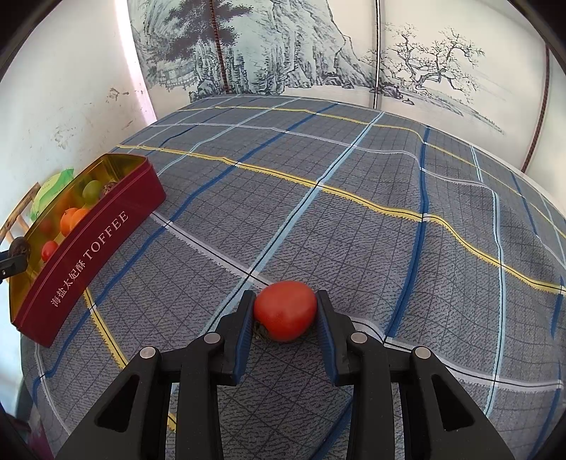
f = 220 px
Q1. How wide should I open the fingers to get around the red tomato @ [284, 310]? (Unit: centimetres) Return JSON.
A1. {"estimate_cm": 3.2}

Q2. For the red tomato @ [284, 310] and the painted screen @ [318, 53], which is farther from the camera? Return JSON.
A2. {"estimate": "painted screen"}

